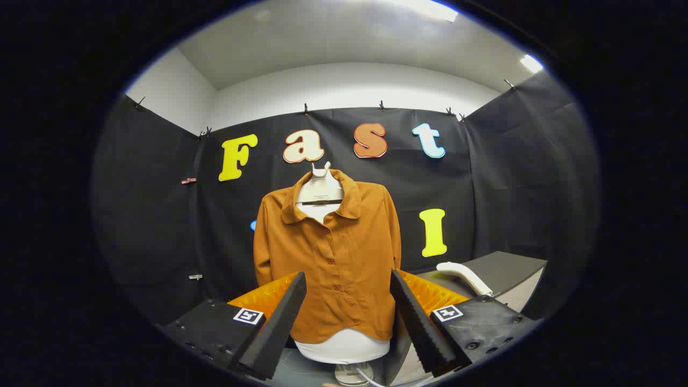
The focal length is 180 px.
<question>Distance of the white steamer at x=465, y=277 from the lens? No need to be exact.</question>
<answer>By my estimate, the white steamer at x=465, y=277 is 38 centimetres from the camera.</answer>
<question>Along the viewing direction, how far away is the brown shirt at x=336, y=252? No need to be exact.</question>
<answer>Along the camera's viewing axis, the brown shirt at x=336, y=252 is 45 centimetres out.</answer>
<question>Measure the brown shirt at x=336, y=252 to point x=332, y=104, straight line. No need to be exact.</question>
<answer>The 3D distance between the brown shirt at x=336, y=252 and point x=332, y=104 comes to 114 centimetres.</answer>
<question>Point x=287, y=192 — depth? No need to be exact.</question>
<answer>Relative to the camera, point x=287, y=192 sits at a depth of 50 centimetres.</answer>
